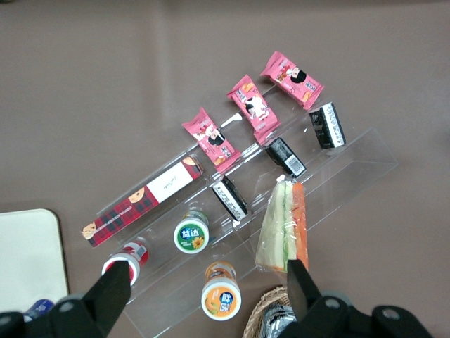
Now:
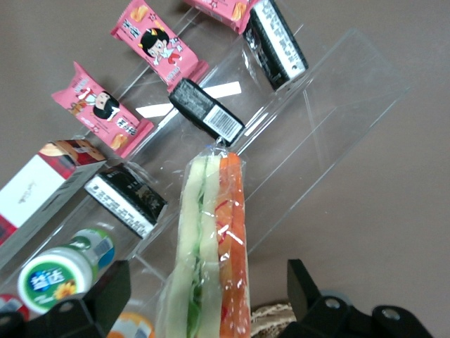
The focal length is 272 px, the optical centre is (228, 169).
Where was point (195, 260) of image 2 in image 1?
[284, 232]
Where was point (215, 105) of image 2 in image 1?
[292, 155]
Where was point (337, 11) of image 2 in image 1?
[363, 101]
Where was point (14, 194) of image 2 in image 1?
[162, 183]
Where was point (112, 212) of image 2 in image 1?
[224, 203]
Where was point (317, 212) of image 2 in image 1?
[329, 227]
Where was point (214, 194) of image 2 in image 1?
[291, 203]
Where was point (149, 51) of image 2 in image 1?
[249, 110]
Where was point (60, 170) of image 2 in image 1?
[192, 173]
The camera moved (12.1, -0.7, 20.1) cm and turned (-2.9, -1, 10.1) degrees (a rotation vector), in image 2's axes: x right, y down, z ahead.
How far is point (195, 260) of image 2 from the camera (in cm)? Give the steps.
Same point in image 1: (284, 232)
Lens distortion: small
Without the rotation = (284, 232) rotated by (2.9, 1, -10.1) degrees = (297, 207)
Disparity in x = 297 - 195 = 102 px
Pixels from centre = 297 - 228 = 69 px
Depth = (focal length × move right - pixels from centre × move ahead) / disparity = (272 × 12.1 - 69 × 20.1) / 102 = (3291.2 - 1386.9) / 102 = 1904.3 / 102 = 18.7 cm
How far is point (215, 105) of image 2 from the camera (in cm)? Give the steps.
Same point in image 1: (292, 155)
Lens distortion: small
Without the rotation = (292, 155) rotated by (2.9, 1, -10.1) degrees = (293, 130)
Disparity in x = 293 - 215 = 78 px
Pixels from centre = 293 - 228 = 65 px
Depth = (focal length × move right - pixels from centre × move ahead) / disparity = (272 × 12.1 - 65 × 20.1) / 78 = (3291.2 - 1306.5) / 78 = 1984.7 / 78 = 25.4 cm
